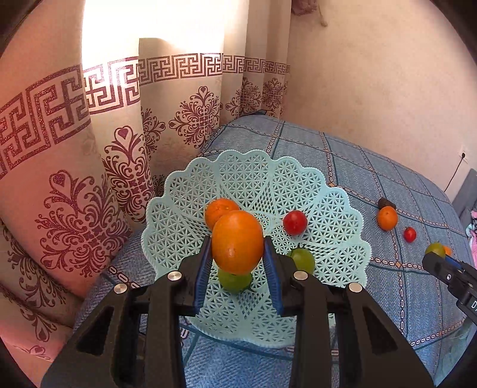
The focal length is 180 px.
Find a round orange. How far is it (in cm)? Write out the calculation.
Location: (237, 235)
Endpoints: (237, 210), (237, 274)
Size in the image = 274 - 210 = 64 px
Actual size ≈ 4.1 cm
Depth = focal length × actual size / size in the image = 180 × 4.1 / 64 = 11.5 cm
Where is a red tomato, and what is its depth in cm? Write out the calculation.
Location: (295, 221)
Endpoints: (290, 211), (299, 234)
Size in the image = √((299 - 290)² + (234 - 211)²) = 25 px
Actual size ≈ 2.8 cm
Depth = focal length × actual size / size in the image = 180 × 2.8 / 25 = 20.2 cm
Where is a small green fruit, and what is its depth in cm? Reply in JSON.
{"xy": [303, 259], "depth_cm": 15.2}
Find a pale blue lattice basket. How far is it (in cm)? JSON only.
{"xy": [267, 187], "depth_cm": 23.8}
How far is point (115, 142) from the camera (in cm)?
15.1
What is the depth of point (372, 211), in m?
0.252
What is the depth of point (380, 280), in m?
0.162
